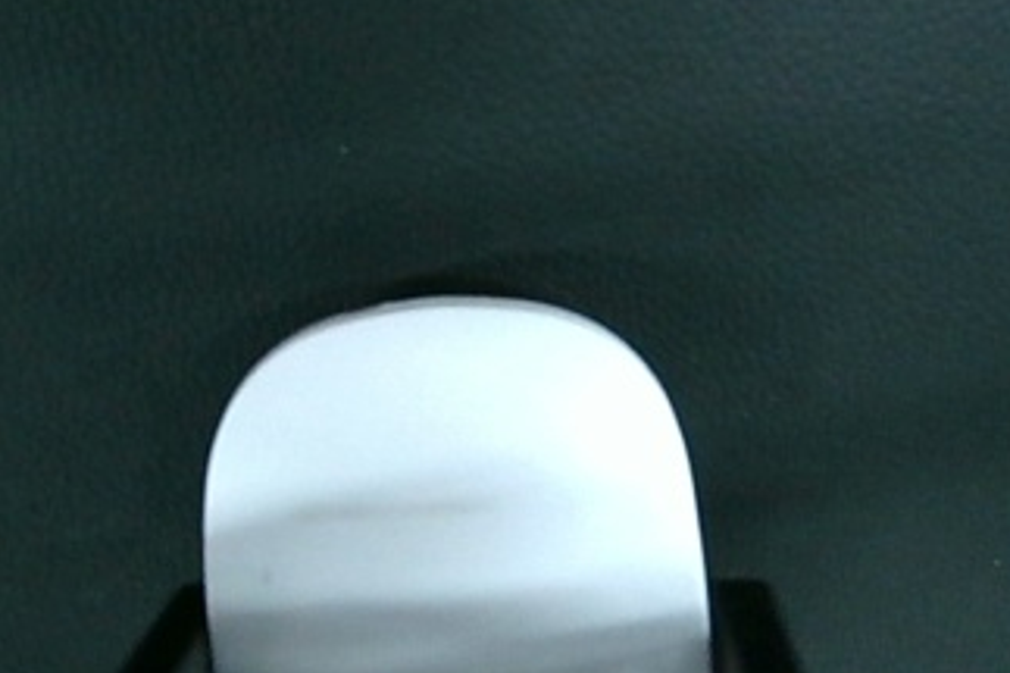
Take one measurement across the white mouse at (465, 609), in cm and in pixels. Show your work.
Actual size ≈ 5.9 cm
Opposite edges: (210, 622), (703, 598)
Size in pixels = sqrt((703 - 210)^2 + (622 - 598)^2) = 494 px
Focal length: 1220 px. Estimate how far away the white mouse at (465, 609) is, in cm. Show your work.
Depth = focal length * actual size / size in pixels = 1220 * 5.9 / 494 = 14.6 cm
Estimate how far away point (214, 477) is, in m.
0.140
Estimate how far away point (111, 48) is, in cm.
14.1
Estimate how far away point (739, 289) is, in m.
0.159
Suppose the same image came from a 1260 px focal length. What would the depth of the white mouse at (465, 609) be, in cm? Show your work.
Depth = focal length * actual size / size in pixels = 1260 * 5.9 / 494 = 15.0 cm
